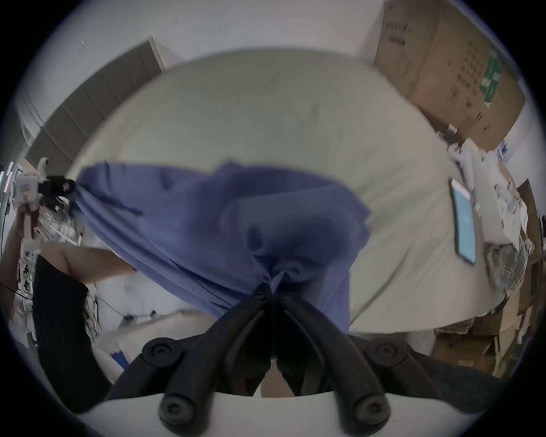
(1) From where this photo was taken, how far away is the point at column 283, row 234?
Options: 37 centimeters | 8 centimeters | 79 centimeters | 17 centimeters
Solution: 17 centimeters
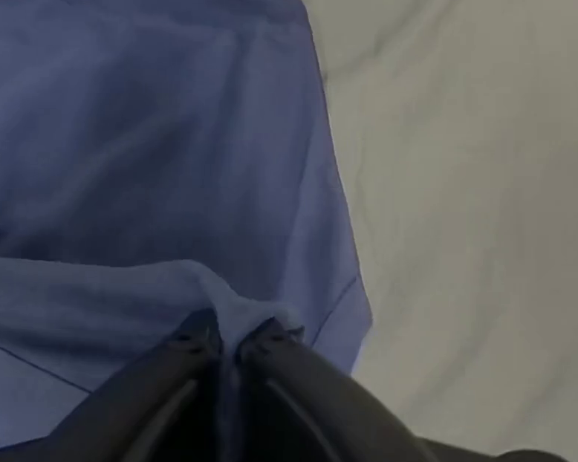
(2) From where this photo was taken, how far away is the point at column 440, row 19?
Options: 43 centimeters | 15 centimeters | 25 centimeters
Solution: 25 centimeters
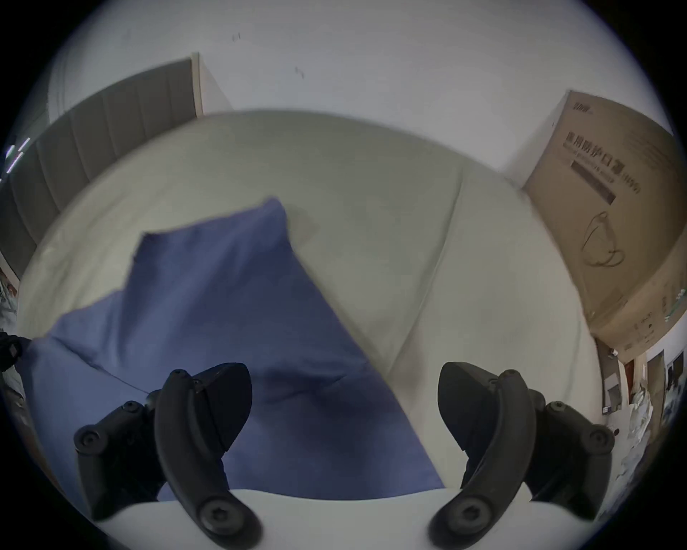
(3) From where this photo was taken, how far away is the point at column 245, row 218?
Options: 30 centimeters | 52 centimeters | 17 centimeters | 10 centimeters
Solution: 17 centimeters
